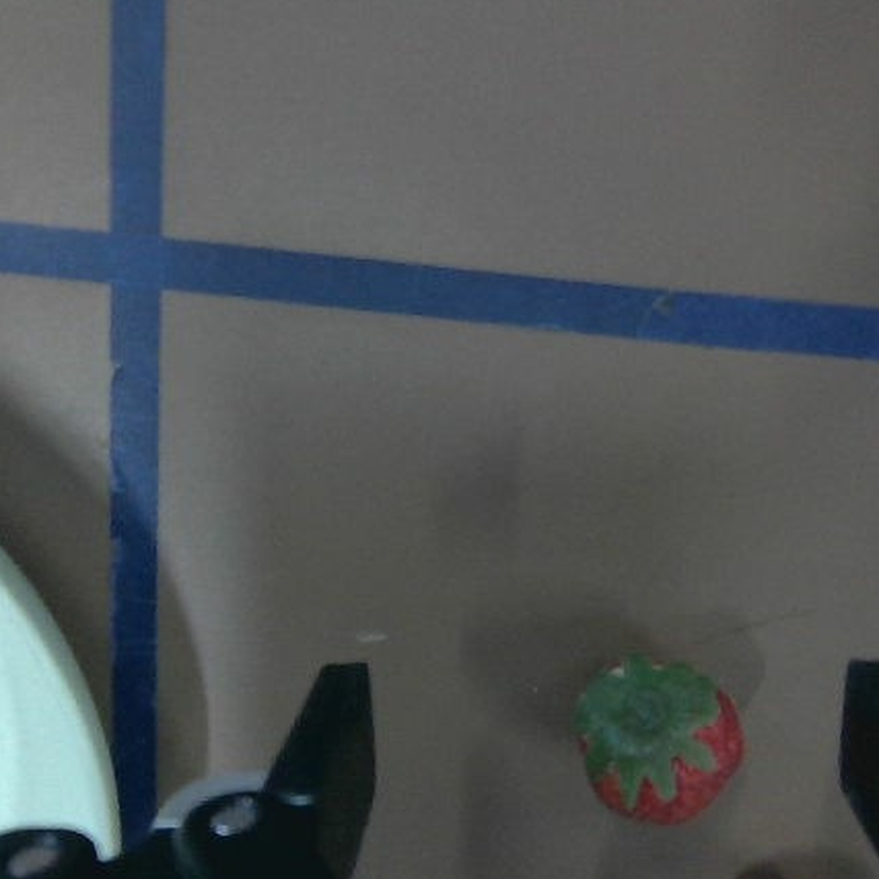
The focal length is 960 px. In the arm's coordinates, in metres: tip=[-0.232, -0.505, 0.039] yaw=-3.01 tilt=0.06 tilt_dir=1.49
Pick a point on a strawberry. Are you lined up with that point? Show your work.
Strawberry: at (659, 727)
Where the gripper would land: (599, 616)
Gap right in the image ≈ 0.010 m
Gap up in the image ≈ -0.012 m
Image right, in the arm's axes = (cos(yaw), sin(yaw)) = (cos(-3.01), sin(-3.01)) = (-0.991, -0.131)
Image up, in the arm's axes = (-sin(yaw), cos(yaw)) = (0.131, -0.991)
Move = gap right × image right + gap up × image up = 0.010 × (-0.991, -0.131) + (-0.012) × (0.131, -0.991) = (-0.011, 0.011) m
Target = tip + move = (-0.232, -0.505) + (-0.011, 0.011) = (-0.243, -0.494) m
Distance to move = √((-0.011)² + 0.011²) = 0.016 m
Lined up (within 0.02 m)? 0.016 < 0.02, so yes
